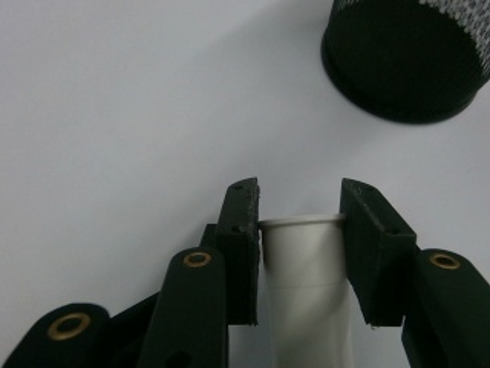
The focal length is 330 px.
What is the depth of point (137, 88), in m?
0.161
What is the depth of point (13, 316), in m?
0.118
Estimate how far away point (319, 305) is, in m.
0.087
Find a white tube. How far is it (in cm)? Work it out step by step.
Position in the image: (305, 269)
Endpoints: (269, 296), (347, 289)
Span in the image = sqrt((347 - 269)^2 + (296 - 289)^2) = 78 px
True span ≈ 2.1 cm
Distance = focal length * true span / span in the image = 330 * 2.1 / 78 = 8.9 cm
